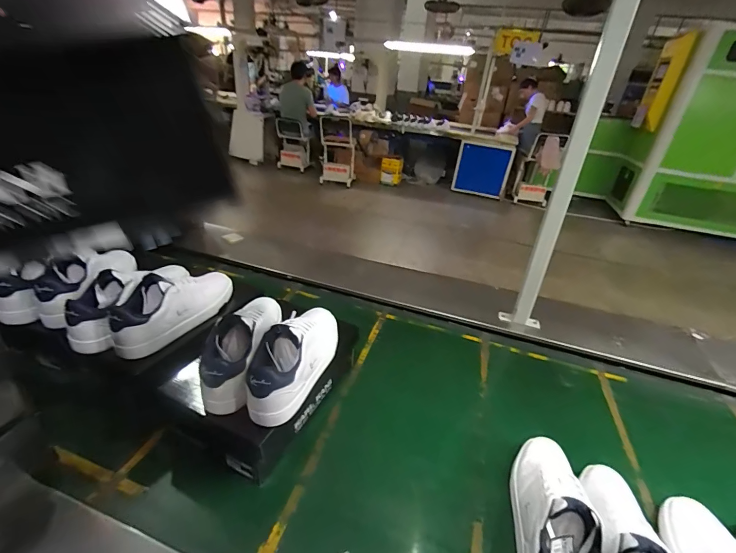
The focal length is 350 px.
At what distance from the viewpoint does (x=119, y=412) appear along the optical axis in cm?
83.0

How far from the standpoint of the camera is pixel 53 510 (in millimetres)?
530

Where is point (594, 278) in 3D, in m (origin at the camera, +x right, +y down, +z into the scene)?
(1.564, 0.015, 2.448)

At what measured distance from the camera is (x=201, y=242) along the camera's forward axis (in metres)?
1.291

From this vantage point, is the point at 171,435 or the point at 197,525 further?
the point at 171,435

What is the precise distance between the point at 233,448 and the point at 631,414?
3.096 ft

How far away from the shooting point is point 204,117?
268 millimetres

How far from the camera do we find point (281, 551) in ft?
1.756

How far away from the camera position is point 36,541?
19.56 inches

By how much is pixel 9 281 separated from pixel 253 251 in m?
0.665

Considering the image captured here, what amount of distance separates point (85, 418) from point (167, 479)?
0.365 m

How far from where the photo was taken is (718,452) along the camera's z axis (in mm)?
729

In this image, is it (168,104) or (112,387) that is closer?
(168,104)

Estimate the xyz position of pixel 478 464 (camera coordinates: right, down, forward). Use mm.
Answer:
(214, 364, 690)

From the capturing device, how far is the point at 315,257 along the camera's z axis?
1262 millimetres

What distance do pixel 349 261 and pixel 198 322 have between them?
0.593 metres

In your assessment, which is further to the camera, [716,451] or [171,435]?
[716,451]

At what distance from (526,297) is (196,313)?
33.59 inches

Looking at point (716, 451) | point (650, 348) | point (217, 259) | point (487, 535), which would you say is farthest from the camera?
point (217, 259)

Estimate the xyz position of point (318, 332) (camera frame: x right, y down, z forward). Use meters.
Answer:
(-0.093, 0.106, 0.669)

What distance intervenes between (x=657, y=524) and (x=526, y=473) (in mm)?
233

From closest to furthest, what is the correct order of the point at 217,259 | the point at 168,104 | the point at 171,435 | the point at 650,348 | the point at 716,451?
the point at 168,104, the point at 171,435, the point at 716,451, the point at 650,348, the point at 217,259

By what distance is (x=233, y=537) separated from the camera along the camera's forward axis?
0.592m
